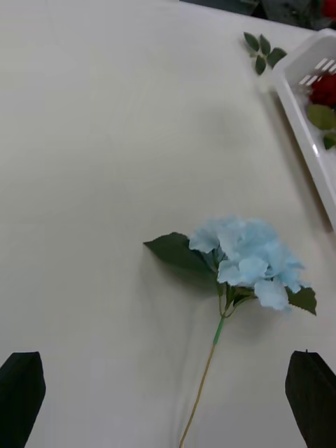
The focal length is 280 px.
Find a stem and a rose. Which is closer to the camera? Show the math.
Stem: at (217, 334), depth ≈ 33.3 cm
Rose: at (325, 91), depth ≈ 55.6 cm
Comparison: 33.3 < 55.6
Answer: stem
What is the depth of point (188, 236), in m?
0.360
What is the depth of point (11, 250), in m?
0.265
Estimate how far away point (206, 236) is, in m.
0.313
